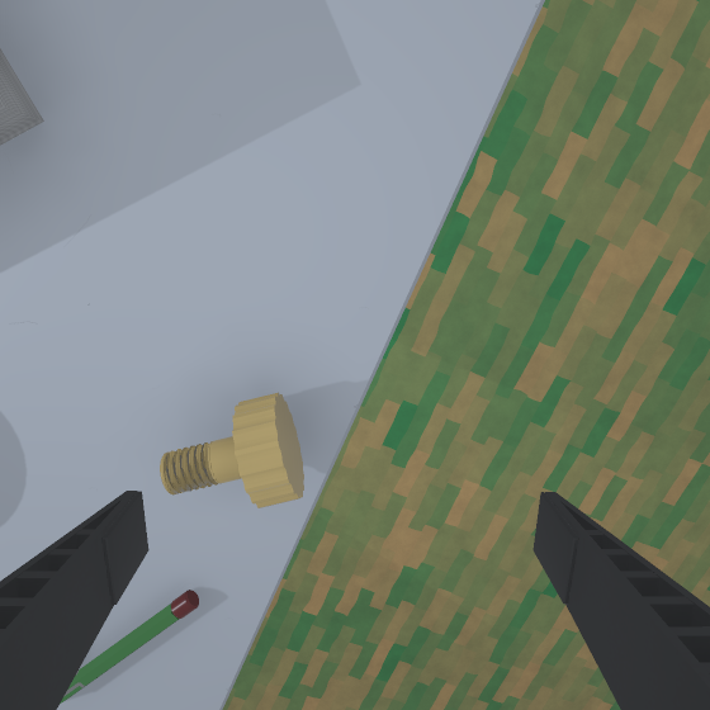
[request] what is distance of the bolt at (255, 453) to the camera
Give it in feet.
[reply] 0.6 ft
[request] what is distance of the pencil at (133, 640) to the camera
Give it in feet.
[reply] 0.8 ft
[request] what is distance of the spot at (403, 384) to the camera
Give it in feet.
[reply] 4.1 ft
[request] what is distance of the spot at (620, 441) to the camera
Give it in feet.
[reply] 4.3 ft
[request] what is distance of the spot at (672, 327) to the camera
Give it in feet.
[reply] 4.0 ft
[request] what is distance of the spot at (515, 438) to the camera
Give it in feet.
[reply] 4.2 ft
